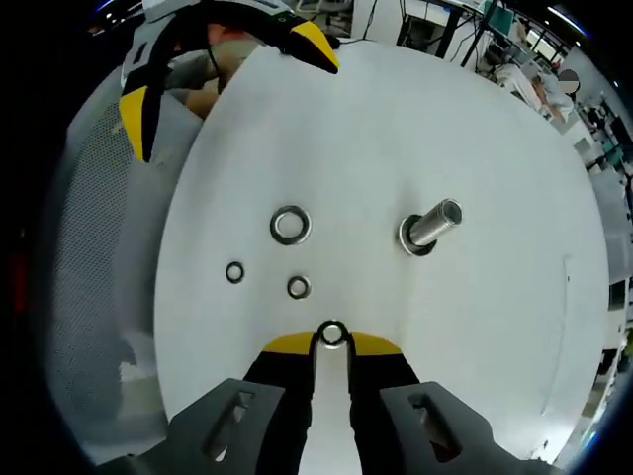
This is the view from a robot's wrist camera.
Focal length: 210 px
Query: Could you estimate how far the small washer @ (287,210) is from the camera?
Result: ~0.177 meters
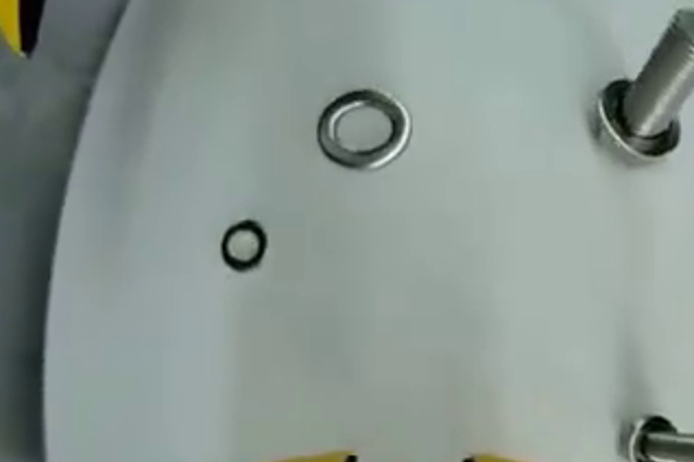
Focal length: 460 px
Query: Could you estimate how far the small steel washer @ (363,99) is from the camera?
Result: ~0.174 meters
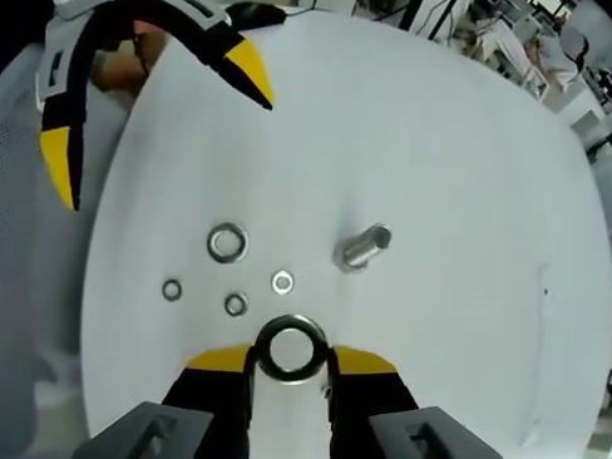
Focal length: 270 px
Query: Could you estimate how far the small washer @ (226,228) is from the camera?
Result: ~0.226 meters
